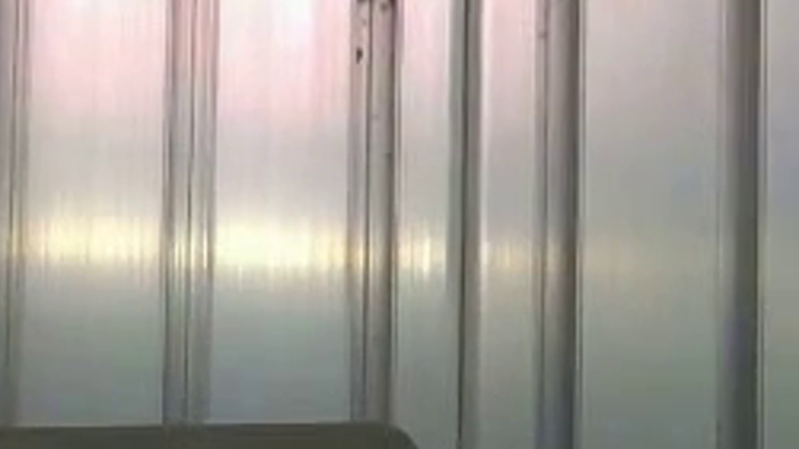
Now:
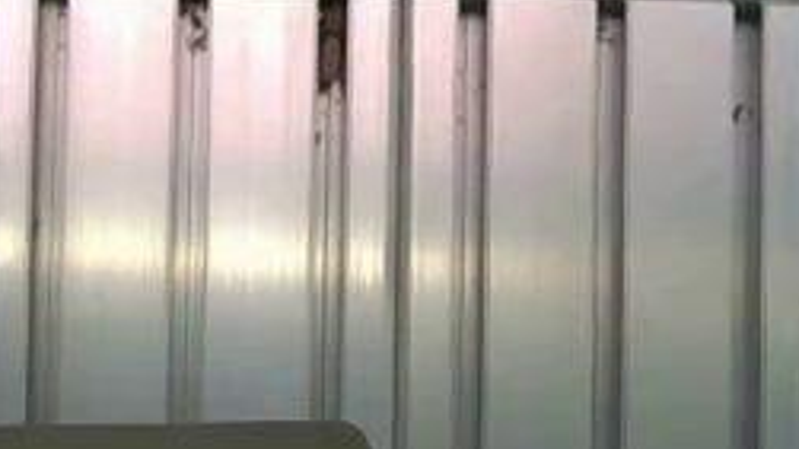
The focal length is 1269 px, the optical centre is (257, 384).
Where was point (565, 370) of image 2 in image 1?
[682, 359]
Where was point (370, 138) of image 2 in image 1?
[428, 56]
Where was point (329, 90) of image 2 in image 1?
out of view
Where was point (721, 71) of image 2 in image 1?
out of view
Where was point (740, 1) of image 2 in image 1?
out of view
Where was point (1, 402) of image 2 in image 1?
out of view
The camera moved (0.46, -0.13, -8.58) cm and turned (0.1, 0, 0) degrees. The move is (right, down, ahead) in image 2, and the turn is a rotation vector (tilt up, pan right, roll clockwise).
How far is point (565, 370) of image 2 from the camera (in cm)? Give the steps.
In image 1: (682, 359)
Lens distortion: small
Without the rotation = (682, 359) rotated by (-0.1, 0, 0) degrees = (682, 361)
Disparity in x = 682 - 565 = 117 px
Pixels from centre = 682 - 257 = 425 px
Depth = (focal length * move right - pixels from centre * move ahead) / disparity = (1269 * 0.46 - 425 * (-8.58)) / 117 = (583.74 - (-3646.5)) / 117 = 4230.24 / 117 = 36.2 cm
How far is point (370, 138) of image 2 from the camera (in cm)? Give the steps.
In image 1: (428, 56)
Lens distortion: small
Without the rotation = (428, 56) rotated by (-0.1, 0, 0) degrees = (428, 58)
Disparity in y = 58 - 138 = -80 px
Pixels from centre = 58 - 384 = -326 px
Depth = (focal length * move down - pixels from centre * move ahead) / disparity = (1269 * (-0.13) - (-326) * (-8.58)) / (-80) = (-164.97 - 2797.08) / (-80) = -2962.05 / (-80) = 37.0 cm
